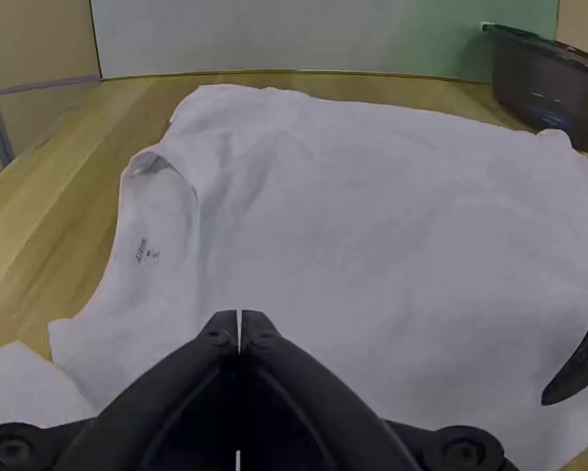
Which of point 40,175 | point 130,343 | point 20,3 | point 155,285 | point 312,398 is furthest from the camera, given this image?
point 20,3

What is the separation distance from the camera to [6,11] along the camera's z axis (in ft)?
1.415

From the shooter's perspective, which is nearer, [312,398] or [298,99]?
[312,398]

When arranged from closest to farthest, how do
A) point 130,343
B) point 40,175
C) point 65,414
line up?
point 65,414
point 130,343
point 40,175

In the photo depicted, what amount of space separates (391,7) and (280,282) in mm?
621

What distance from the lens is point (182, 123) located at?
380 mm

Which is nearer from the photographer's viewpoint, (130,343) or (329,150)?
(130,343)

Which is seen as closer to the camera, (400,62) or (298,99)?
(298,99)

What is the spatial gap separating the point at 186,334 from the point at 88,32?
27.15 inches

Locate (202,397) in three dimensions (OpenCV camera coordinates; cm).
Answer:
(-2.1, 4.1, 7.5)

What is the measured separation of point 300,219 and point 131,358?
0.575 ft

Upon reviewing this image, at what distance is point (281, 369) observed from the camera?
0.082 meters

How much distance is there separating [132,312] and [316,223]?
0.540 feet

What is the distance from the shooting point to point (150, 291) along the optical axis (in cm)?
22.2

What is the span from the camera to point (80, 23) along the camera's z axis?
497 mm

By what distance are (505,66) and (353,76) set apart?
31.4 cm

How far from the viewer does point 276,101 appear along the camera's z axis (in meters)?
0.430

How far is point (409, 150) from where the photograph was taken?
38.1 cm

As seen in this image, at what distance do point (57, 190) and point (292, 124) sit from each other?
0.299 metres

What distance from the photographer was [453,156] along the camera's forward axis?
373 mm

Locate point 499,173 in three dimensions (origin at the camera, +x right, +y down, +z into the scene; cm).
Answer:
(25.2, -6.2, 35.2)

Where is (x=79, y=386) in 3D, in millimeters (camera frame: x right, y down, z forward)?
(-122, 99, 160)

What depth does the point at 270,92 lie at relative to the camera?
17.54 inches
